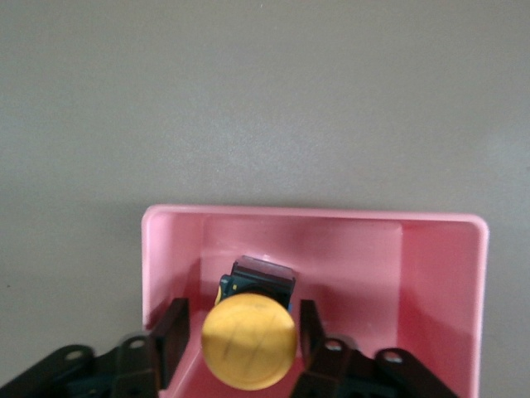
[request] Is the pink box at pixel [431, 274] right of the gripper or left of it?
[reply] Right
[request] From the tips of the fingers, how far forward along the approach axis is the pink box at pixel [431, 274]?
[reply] Around 0.3 inches
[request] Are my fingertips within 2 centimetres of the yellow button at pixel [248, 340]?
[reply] No
